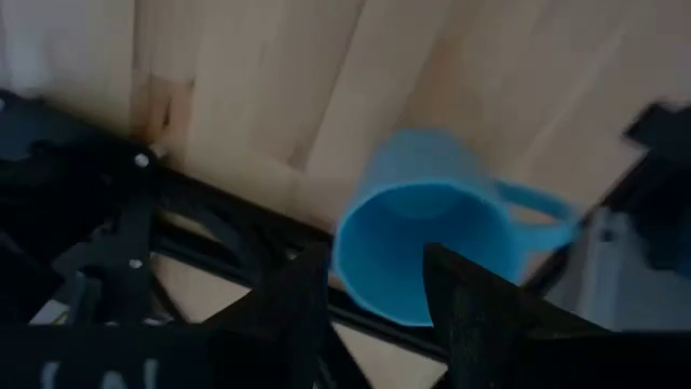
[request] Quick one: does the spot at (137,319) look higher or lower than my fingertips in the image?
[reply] lower
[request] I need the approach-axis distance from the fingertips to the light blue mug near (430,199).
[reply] 5.6 inches
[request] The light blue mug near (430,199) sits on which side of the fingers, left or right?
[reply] right
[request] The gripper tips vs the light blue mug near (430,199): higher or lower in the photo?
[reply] lower
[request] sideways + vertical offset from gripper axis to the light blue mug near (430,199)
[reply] right: 1.9 inches / down: 1.3 inches
